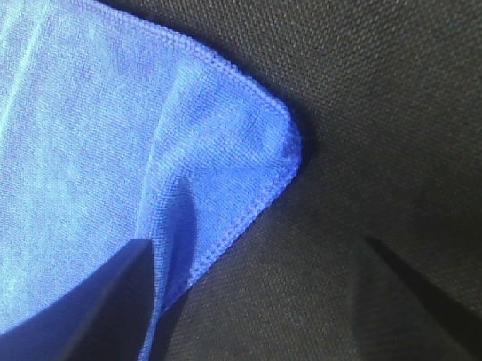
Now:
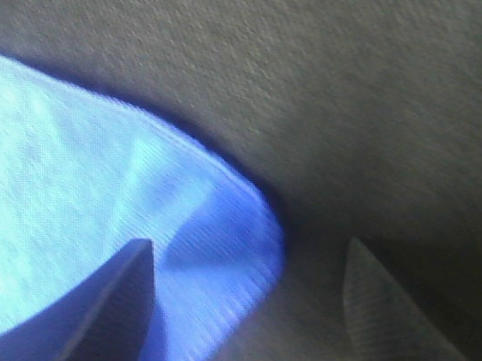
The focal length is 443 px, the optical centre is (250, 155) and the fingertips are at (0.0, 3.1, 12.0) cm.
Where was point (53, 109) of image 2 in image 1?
[105, 34]
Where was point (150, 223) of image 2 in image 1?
[188, 133]
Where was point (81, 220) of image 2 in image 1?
[125, 132]
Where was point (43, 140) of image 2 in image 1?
[94, 62]
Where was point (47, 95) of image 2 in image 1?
[100, 21]
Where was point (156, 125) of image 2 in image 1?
[196, 48]
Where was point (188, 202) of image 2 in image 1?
[221, 114]
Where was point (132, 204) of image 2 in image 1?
[173, 117]
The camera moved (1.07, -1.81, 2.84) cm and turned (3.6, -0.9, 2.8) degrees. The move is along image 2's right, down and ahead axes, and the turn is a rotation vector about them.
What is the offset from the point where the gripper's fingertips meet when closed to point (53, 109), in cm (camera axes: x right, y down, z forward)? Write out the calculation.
In image 1: (105, 34)
Lens distortion: small
Corrected for the turn = (105, 34) rotated by (-3.6, 0.9, -2.8) degrees = (110, 71)
Shift in x = 110 - 53 = 57 px
Pixels from centre = 110 - 250 = -140 px
Depth = (focal length × move right - pixels from centre × move ahead) / shift = (443 × 1.07 - (-140) × 2.84) / 57 = (474.01 - (-397.6)) / 57 = 871.61 / 57 = 15.3 cm
Right of the camera = (x - centre x) × depth / focal length = (53 - 250) × 15.3 / 443 = -6.8 cm
Down from the camera = (y - centre y) × depth / focal length = (109 - 155) × 15.3 / 443 = -1.6 cm
Offset = (right, down, depth) - fingertips = (-6.8, -1.6, 15.3) - (0.0, 3.1, 12.0) = (-6.8, -4.7, 3.3) cm
Between the fingers? no
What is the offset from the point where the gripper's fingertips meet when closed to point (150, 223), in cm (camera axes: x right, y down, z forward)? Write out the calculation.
In image 1: (188, 133)
Lens distortion: small
Corrected for the turn = (188, 133) rotated by (-3.6, 0.9, -2.8) degrees = (195, 164)
Shift in y = 164 - 223 = -59 px
Pixels from centre = 164 - 155 = 9 px
Depth = (focal length × move down - pixels from centre × move ahead) / shift = (443 × (-1.81) - 9 × 2.84) / (-59) = (-801.83 - 25.56) / (-59) = -827.39 / (-59) = 14.0 cm
Right of the camera = (x - centre x) × depth / focal length = (150 - 250) × 14.0 / 443 = -3.2 cm
Down from the camera = (y - centre y) × depth / focal length = (223 - 155) × 14.0 / 443 = 2.1 cm
Offset = (right, down, depth) - fingertips = (-3.2, 2.1, 14.0) - (0.0, 3.1, 12.0) = (-3.2, -1.0, 2.0) cm
Between the fingers? no
